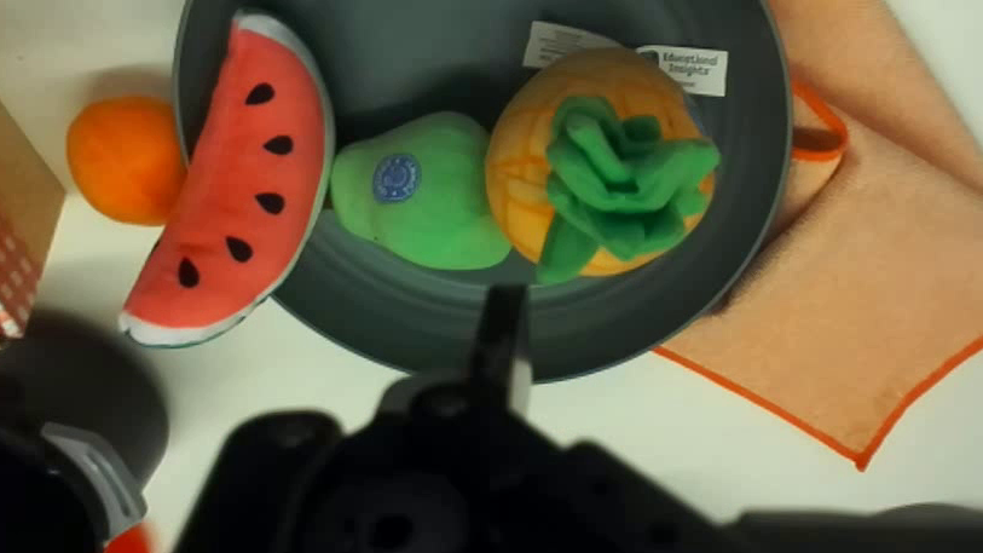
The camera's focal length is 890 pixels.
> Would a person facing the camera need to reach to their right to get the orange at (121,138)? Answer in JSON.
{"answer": "yes"}
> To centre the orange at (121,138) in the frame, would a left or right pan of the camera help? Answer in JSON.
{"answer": "left"}
